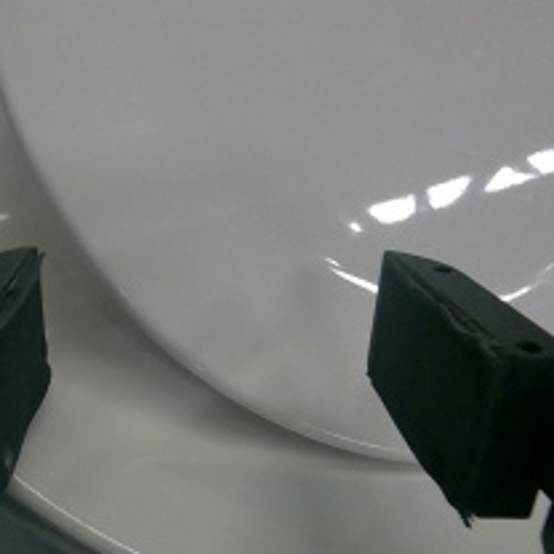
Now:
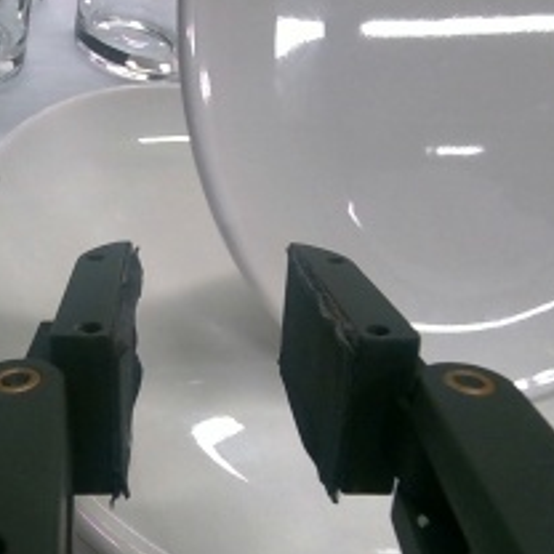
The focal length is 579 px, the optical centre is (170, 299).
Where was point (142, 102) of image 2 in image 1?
out of view
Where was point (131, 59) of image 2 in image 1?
out of view
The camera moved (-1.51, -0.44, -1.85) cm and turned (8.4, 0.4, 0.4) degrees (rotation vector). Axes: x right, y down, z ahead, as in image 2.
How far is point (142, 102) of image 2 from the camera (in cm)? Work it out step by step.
Match in image 1: out of view, so can't triangulate
Depth ≈ 20.8 cm
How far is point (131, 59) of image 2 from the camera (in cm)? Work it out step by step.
Match in image 1: out of view, so can't triangulate
Depth ≈ 25.2 cm
